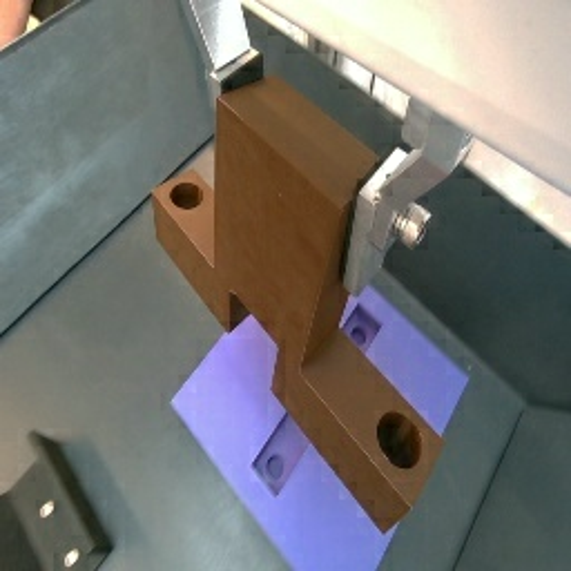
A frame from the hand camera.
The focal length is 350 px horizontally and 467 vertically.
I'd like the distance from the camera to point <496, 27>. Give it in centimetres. 5.7 cm, roughly.
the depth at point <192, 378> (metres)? Somewhere near 0.380 m.
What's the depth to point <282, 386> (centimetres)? Approximately 17.2 cm.
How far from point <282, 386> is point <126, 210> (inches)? Just about 17.1 in.
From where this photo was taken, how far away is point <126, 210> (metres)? Around 0.520 m.
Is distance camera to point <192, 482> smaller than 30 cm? No
